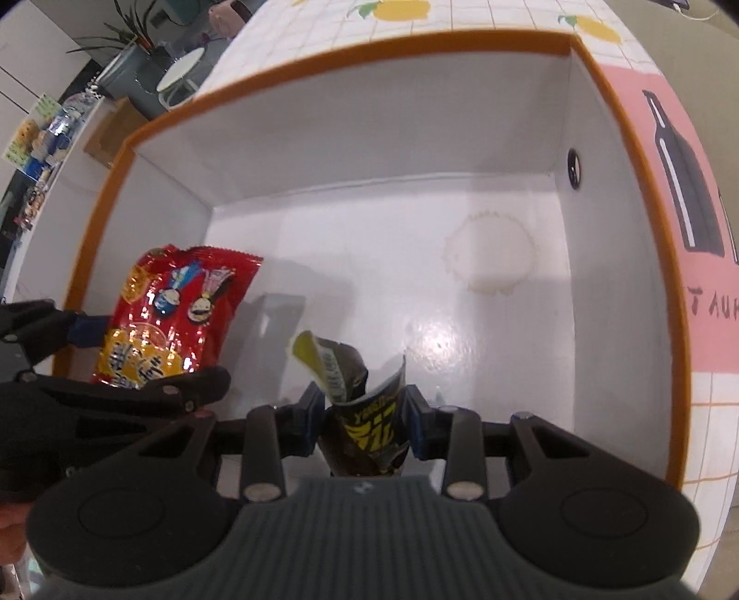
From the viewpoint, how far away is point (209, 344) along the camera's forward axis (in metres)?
0.160

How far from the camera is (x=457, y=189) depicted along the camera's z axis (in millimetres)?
213

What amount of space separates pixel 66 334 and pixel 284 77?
0.179 m

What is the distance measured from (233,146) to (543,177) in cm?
20.3

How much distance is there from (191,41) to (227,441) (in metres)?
2.447

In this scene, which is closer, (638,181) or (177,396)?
(638,181)

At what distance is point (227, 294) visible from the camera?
16.7cm

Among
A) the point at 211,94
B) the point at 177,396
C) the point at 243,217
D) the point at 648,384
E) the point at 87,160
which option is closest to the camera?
the point at 648,384

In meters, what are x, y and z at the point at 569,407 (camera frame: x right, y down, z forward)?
(0.110, 0.051, 0.159)

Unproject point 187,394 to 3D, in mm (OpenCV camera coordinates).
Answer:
(-78, 36, 135)

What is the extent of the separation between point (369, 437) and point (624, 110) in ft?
0.499

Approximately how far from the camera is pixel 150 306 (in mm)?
162

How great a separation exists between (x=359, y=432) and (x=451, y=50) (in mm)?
165

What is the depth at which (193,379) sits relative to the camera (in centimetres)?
14.3

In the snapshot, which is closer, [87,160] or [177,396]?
[177,396]

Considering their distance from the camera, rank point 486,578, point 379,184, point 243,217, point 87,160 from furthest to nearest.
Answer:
point 87,160
point 243,217
point 379,184
point 486,578

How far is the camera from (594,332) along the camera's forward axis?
0.139 m

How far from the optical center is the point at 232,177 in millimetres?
233

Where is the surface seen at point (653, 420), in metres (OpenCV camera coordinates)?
(0.086, 0.032, 0.073)

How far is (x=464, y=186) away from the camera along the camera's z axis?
212 millimetres

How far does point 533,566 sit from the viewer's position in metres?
0.036

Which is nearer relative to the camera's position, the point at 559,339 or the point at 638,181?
the point at 638,181

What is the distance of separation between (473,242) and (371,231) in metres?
0.067
